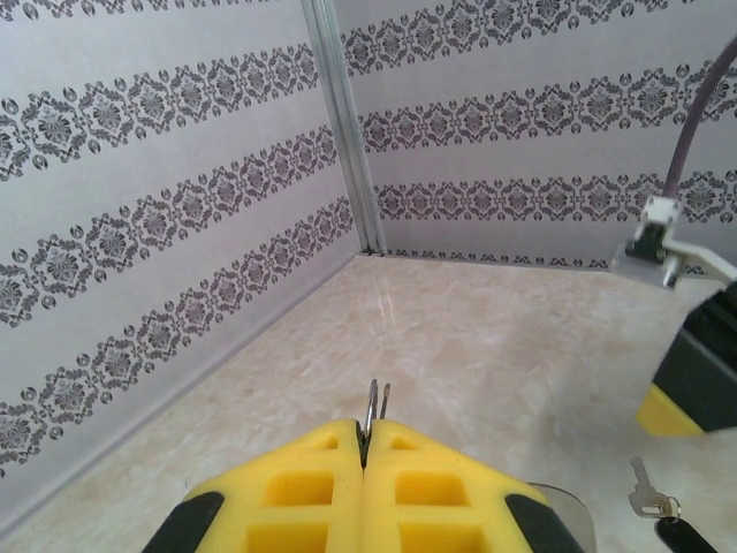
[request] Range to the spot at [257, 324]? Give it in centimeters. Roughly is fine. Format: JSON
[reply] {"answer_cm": 71}
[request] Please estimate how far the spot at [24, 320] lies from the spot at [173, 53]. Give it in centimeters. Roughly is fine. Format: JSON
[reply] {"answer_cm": 37}
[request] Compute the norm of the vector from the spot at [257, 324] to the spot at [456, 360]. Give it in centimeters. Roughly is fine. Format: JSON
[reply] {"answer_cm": 33}
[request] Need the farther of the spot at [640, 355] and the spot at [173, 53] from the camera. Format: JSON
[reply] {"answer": "spot at [173, 53]"}
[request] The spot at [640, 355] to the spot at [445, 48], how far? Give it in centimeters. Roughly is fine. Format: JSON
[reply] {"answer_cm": 50}
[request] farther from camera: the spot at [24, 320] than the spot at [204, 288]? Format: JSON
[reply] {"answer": false}
